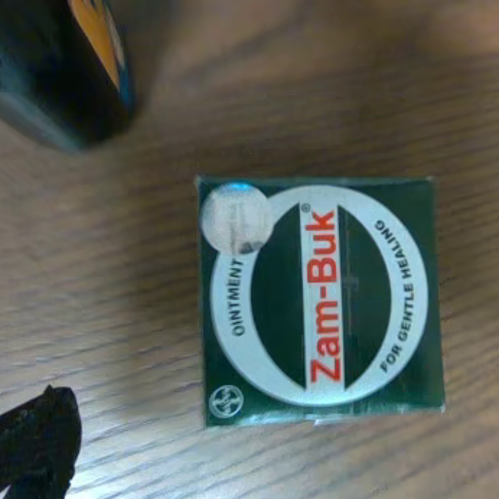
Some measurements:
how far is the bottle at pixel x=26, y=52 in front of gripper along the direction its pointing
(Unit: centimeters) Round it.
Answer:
2 cm
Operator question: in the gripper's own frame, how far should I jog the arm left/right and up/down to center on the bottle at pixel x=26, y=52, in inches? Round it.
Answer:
left: 2 in, up: 3 in
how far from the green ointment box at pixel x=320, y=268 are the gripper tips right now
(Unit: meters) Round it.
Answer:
0.04 m
